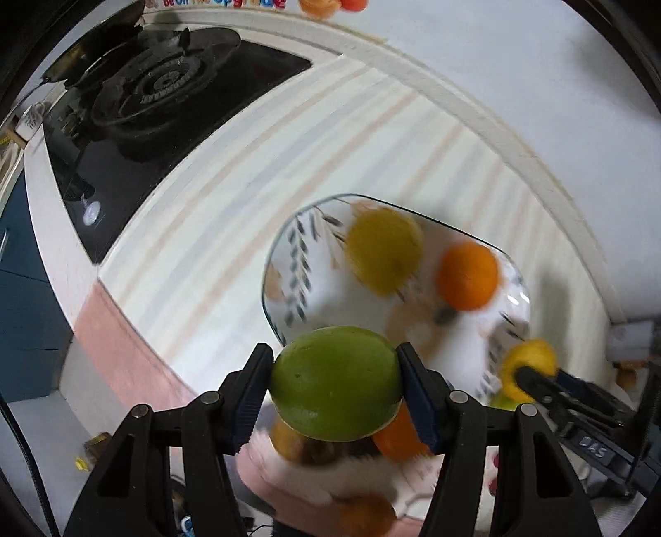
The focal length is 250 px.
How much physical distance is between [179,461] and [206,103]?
1.408 feet

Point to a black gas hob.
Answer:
[153, 87]

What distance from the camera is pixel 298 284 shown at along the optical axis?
0.700ft

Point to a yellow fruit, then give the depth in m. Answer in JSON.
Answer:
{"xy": [384, 250], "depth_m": 0.170}

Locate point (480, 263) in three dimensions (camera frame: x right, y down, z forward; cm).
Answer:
(12.4, -1.4, 18.7)

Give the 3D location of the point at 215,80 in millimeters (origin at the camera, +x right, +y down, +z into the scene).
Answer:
(-167, -288, 248)

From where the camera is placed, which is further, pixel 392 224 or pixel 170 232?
pixel 170 232

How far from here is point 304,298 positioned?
0.702 feet

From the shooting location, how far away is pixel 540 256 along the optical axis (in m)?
0.27

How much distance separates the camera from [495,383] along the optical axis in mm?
204

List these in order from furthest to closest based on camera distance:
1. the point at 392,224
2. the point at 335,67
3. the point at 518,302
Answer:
the point at 335,67
the point at 518,302
the point at 392,224

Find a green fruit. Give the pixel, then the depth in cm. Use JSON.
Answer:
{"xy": [336, 382], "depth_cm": 9.2}

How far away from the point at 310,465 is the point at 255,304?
0.471ft

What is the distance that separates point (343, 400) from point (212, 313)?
16.7cm

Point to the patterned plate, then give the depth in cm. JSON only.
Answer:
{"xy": [285, 264], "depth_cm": 20.6}

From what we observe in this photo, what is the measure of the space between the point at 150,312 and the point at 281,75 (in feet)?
1.12

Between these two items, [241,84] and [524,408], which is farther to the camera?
[241,84]

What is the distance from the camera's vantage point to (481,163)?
0.28m

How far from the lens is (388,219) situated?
6.80 inches

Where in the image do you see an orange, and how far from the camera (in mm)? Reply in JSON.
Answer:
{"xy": [468, 276], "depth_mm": 188}

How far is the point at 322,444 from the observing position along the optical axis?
154 mm

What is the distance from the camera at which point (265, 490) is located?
18.7 centimetres
